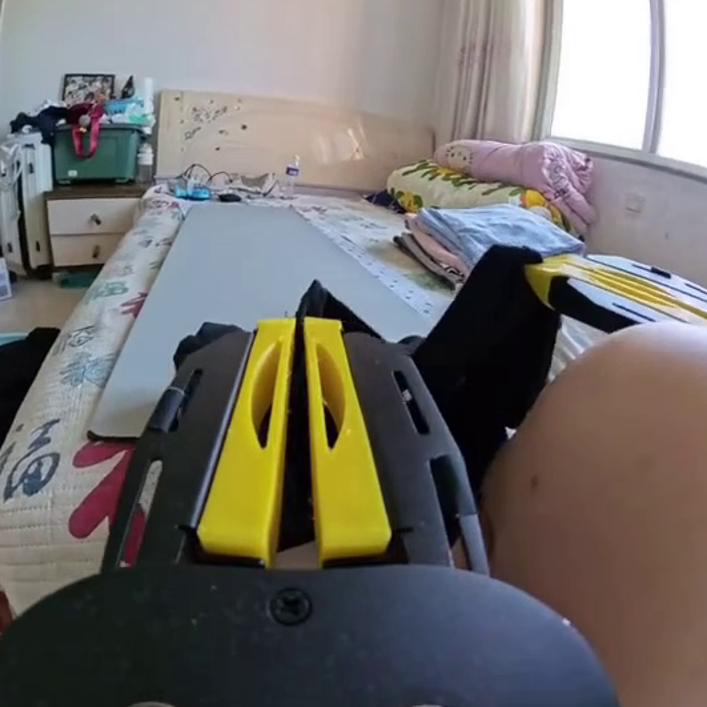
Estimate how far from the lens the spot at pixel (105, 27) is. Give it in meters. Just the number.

1.51

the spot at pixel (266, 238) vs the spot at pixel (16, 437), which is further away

spot at pixel (266, 238)

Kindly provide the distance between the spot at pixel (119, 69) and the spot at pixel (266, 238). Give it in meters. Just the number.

2.09

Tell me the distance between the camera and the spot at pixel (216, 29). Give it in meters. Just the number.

1.84

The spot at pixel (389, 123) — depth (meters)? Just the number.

2.65

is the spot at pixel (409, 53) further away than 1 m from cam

yep

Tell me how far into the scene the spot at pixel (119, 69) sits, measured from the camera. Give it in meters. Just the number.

1.71

